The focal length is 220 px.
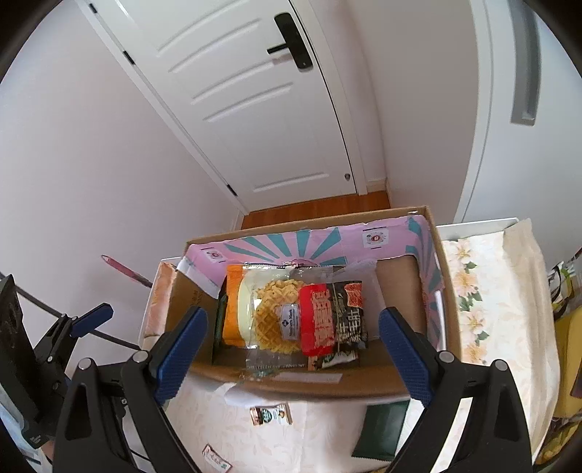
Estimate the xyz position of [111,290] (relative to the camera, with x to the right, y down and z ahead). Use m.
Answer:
(-0.691, 0.163, 0.644)

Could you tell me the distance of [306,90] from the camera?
78.8cm

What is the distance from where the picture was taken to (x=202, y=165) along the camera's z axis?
1.185 metres

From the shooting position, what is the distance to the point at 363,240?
0.244m

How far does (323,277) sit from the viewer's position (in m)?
0.283

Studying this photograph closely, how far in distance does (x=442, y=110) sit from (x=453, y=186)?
11.2cm

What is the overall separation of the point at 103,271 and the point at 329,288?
2.774 feet

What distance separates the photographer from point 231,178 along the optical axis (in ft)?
4.259

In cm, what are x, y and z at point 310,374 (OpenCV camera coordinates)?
(2.0, 12.8, 20.0)

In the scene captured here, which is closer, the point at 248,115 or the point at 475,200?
the point at 475,200

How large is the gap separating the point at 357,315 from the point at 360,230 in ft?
0.294

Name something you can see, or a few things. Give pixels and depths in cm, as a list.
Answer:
- packed cardboard box (309, 380): 17.8 cm

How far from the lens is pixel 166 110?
2.775ft

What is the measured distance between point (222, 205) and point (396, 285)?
1.289 meters

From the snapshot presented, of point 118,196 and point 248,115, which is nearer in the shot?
point 118,196

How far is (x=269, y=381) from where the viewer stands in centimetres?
17.8

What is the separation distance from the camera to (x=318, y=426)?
0.208m
